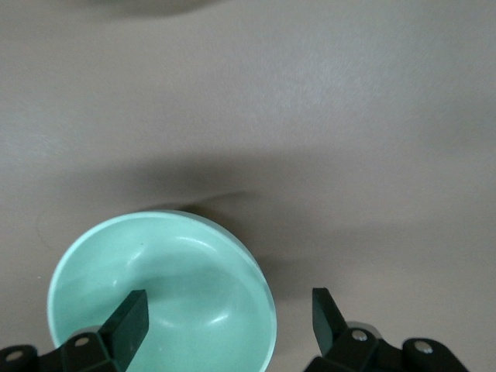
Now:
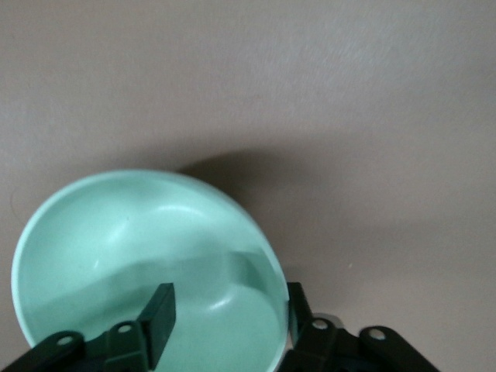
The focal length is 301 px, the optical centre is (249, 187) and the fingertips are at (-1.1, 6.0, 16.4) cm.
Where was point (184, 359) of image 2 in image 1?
[183, 367]
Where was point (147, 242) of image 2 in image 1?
[158, 265]
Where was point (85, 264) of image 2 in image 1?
[105, 282]
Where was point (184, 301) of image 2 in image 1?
[184, 316]
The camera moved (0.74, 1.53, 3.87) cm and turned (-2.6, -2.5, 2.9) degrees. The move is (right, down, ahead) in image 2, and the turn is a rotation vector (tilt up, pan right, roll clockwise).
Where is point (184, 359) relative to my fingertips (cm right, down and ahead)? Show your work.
In image 1: (183, 367)
Lens distortion: small
With the camera's turn undone = (183, 367) rotated by (2.6, 2.5, -2.9) degrees = (207, 350)
Disparity in x = 207 - 184 = 23 px
Pixels from centre = 207 - 249 = -42 px
Depth = (focal length * move right - pixels from centre * move ahead) / disparity = (301 * 0.74 - (-42) * 3.87) / 23 = (222.74 - (-162.54)) / 23 = 385.28 / 23 = 16.8 cm
Right of the camera ~ -3.7 cm
Down from the camera ~ 9.8 cm
Offset = (right, down, depth) - fingertips = (-3.7, 9.8, 16.8) - (-1.1, 6.0, 16.4) = (-2.6, 3.8, 0.4) cm
Would the fingertips close on that exact spot? no
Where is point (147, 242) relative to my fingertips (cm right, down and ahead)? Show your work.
In image 1: (158, 265)
Lens distortion: small
With the camera's turn undone = (158, 265) rotated by (2.6, 2.5, -2.9) degrees = (177, 254)
Disparity in x = 177 - 147 = 30 px
Pixels from centre = 177 - 249 = -72 px
Depth = (focal length * move right - pixels from centre * move ahead) / disparity = (301 * 0.74 - (-72) * 3.87) / 30 = (222.74 - (-278.64)) / 30 = 501.38 / 30 = 16.7 cm
Right of the camera = (x - centre x) * depth / focal length = (147 - 249) * 16.7 / 301 = -5.7 cm
Down from the camera = (y - centre y) * depth / focal length = (242 - 187) * 16.7 / 301 = 3.1 cm
Offset = (right, down, depth) - fingertips = (-5.7, 3.1, 16.7) - (-1.1, 6.0, 16.4) = (-4.6, -2.9, 0.3) cm
Would the fingertips close on that exact spot? no
